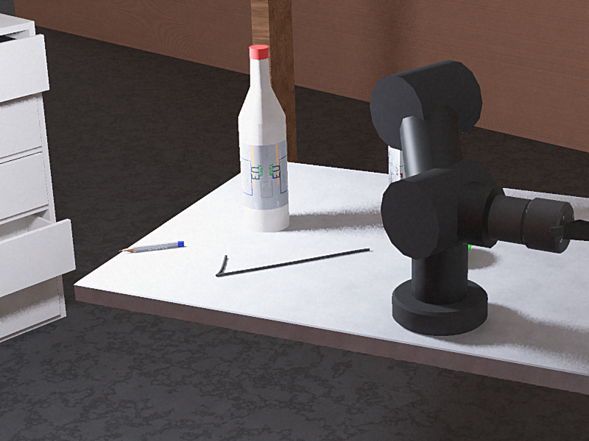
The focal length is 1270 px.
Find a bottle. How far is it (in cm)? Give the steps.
Position in the image: (263, 151)
Opposite edges: (258, 45), (267, 232)
Apparent size = √((267 − 258)² + (232 − 45)²) = 187 px
Physical size ≈ 30.8 cm
Distance = focal length × physical size / apparent size = 1270 × 30.8 / 187 = 209.2 cm
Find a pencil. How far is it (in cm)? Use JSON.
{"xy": [154, 246], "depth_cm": 201.6}
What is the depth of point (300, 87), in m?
5.272
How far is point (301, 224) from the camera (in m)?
2.103
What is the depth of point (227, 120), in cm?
486.1
